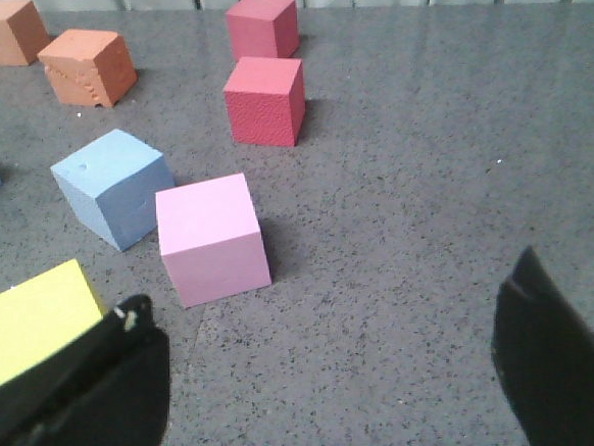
- can u tell if the blue block at [109, 181] is left or right of gripper
= left
- The pink cube at [209, 231], relative to the gripper: left side or right side?
= left
- What forward distance along the gripper's axis separates the fingertips from the blue block at [109, 181]? Give it in centimeters.
= 24.2
